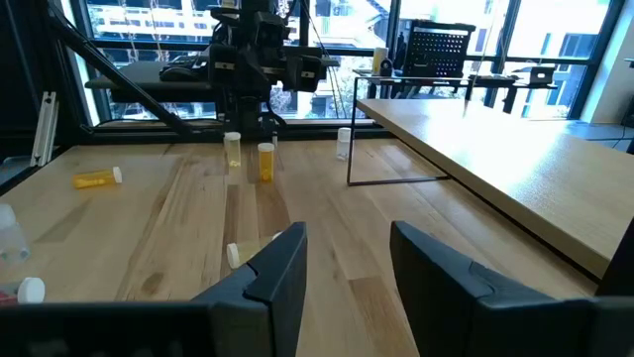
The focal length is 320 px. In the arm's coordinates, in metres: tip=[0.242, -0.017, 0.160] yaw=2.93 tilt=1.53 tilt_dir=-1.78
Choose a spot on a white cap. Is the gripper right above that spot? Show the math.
White cap: pixel (32, 291)
Where the gripper would land: below the image
Offset right in the image ~ -0.261 m
Offset up in the image ~ 0.126 m
Image right, in the arm's axes = (cos(yaw), sin(yaw)) = (cos(2.93), sin(2.93)) = (-0.978, 0.210)
Image up, in the arm's axes = (-sin(yaw), cos(yaw)) = (-0.210, -0.978)
Move = offset right * image right + offset up * image up = -0.261 * (-0.978, 0.210) + 0.126 * (-0.210, -0.978) = (0.229, -0.178) m
Goal = tip + move = (0.242, -0.017) + (0.229, -0.178) = (0.471, -0.195) m
Distance to move = sqrt(0.229**2 + (-0.178)**2) = 0.290 m
Lined up (within 0.02 m)? 0.290 >= 0.02, so no
